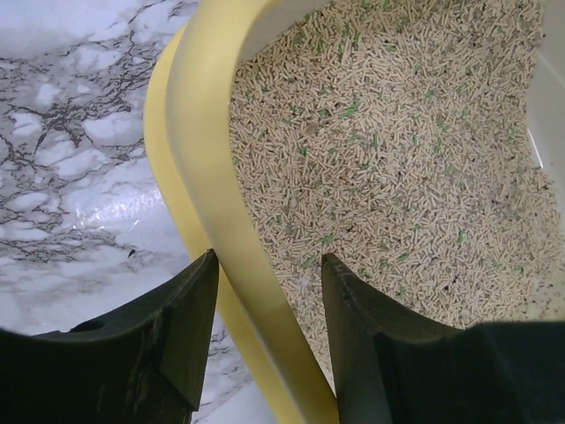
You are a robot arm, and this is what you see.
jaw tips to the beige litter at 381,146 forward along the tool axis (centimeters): 10.8
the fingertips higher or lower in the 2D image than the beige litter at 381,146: lower
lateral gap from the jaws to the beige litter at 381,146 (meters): right: 0.073
